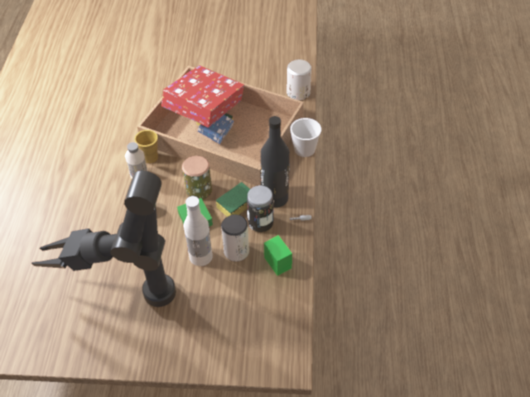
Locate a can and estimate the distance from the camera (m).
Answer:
[299, 79], 2.035 m

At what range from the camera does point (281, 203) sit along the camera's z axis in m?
1.827

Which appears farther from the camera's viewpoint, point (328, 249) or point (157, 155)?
point (328, 249)

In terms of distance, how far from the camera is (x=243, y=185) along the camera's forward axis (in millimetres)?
1842

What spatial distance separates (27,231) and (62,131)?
1.237 ft

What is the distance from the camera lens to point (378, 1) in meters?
3.786

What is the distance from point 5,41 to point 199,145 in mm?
2134

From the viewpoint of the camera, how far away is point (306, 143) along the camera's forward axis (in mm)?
1893

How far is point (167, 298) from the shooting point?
1.623 metres

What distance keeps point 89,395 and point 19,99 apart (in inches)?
41.24

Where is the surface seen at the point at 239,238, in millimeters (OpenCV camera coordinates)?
(-63, 100, 1645)

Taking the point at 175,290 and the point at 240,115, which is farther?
the point at 240,115

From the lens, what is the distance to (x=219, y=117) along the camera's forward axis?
193.4 centimetres

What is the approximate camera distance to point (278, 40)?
2.297 meters

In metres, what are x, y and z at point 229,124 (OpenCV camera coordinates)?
(-0.104, -0.219, 1.960)

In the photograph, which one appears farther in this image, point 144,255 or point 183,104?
point 183,104

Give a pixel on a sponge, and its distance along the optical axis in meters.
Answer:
(233,200), 1.809 meters

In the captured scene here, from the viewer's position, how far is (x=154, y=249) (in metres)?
1.483

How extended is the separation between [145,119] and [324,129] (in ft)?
4.438
